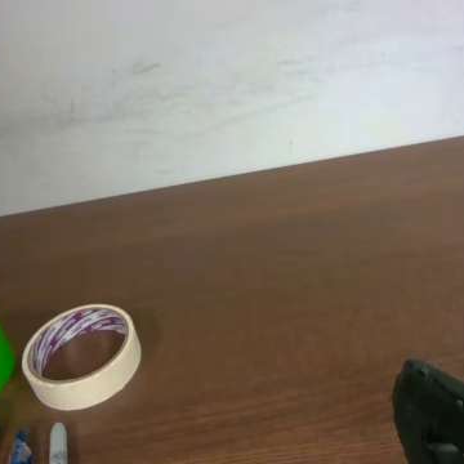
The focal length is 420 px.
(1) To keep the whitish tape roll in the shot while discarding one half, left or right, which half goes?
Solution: right
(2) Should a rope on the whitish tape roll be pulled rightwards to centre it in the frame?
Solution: yes
